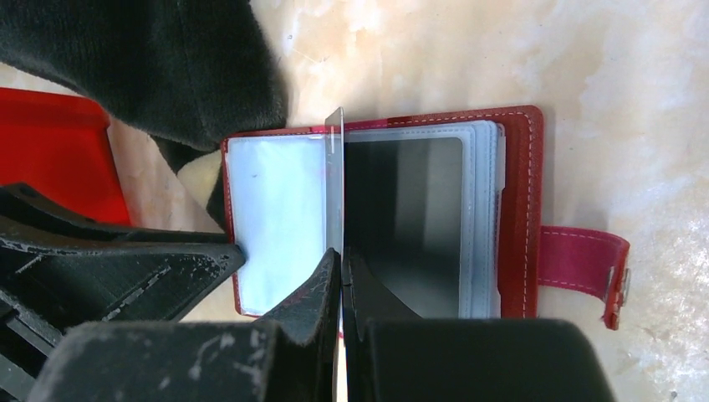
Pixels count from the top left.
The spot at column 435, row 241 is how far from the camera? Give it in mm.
137 mm

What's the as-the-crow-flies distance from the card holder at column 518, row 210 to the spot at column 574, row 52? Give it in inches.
2.2 in

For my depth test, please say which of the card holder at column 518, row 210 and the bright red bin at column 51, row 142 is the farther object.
the bright red bin

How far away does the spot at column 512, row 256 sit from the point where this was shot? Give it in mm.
126 mm

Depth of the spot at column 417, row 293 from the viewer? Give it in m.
0.143 m

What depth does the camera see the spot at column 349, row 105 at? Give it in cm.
16.7 cm

